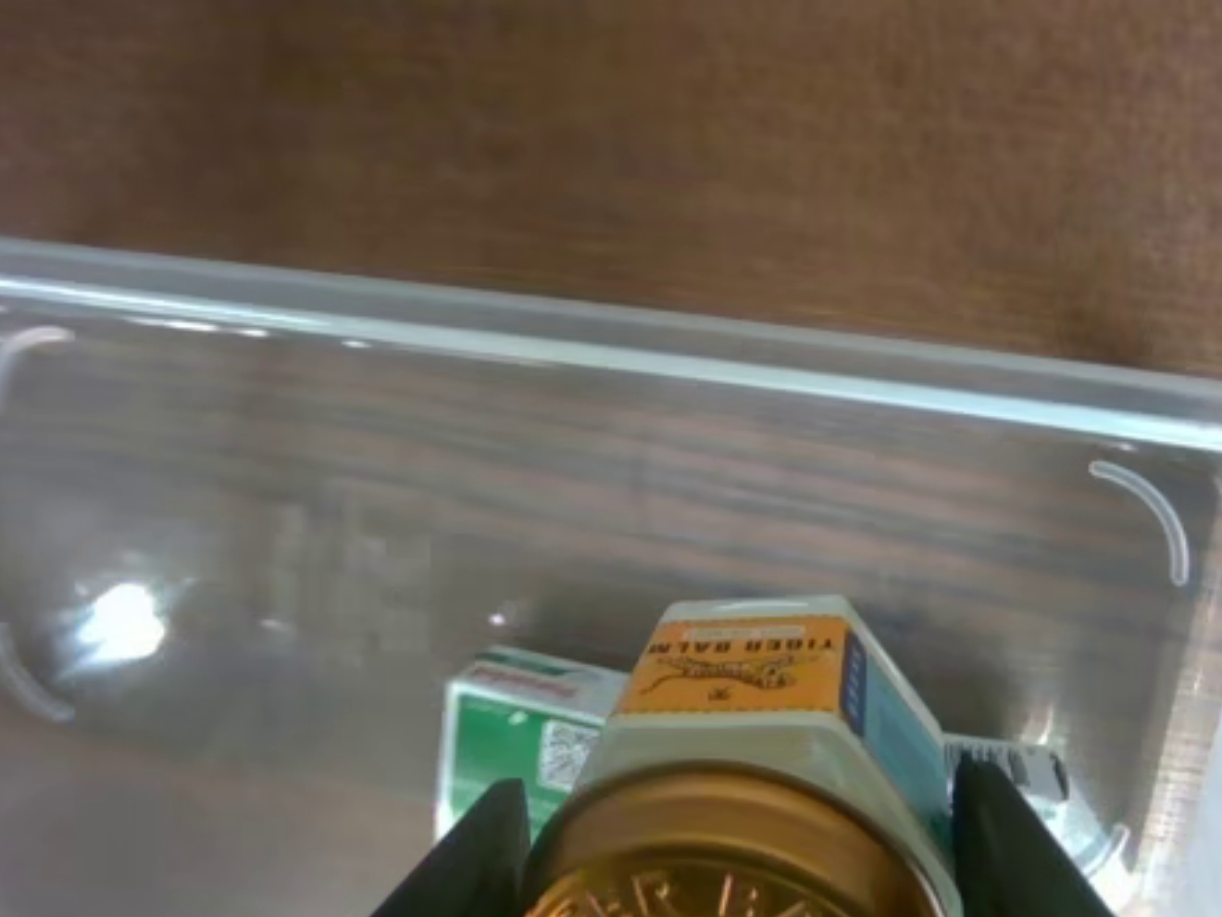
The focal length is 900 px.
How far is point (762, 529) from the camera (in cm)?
19.8
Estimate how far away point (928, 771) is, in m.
0.091
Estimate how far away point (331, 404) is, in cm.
21.0
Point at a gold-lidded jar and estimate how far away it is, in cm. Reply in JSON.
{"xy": [717, 887], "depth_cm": 6.8}
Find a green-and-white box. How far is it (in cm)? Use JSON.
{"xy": [526, 698], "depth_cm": 18.1}
